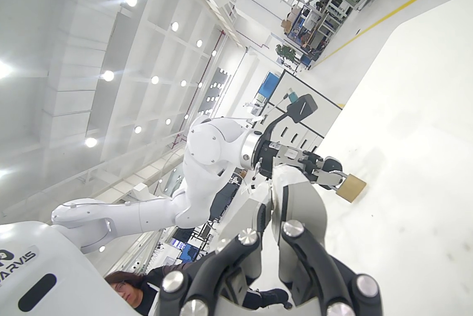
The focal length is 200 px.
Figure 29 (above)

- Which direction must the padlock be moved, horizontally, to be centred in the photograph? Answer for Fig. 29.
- Left.
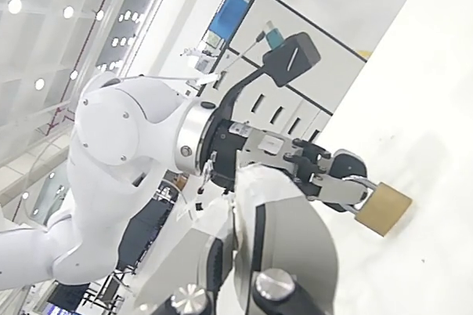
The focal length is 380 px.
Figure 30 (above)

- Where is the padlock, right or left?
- Right.
